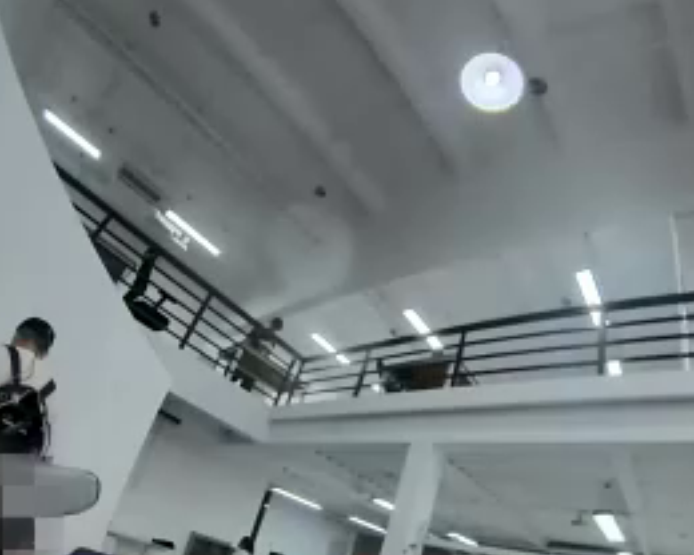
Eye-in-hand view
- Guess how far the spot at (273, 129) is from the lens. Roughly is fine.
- Around 6.3 m.
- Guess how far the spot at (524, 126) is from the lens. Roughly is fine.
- Around 4.9 m.
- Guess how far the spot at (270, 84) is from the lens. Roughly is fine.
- Around 5.8 m.
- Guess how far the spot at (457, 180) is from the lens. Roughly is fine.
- Around 5.8 m.
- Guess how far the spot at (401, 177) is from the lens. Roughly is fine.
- Around 6.1 m.
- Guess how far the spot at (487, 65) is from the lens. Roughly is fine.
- Around 3.4 m.
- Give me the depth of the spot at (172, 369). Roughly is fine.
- That's 4.2 m.
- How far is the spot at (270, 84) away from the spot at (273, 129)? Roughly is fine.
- Around 0.7 m.
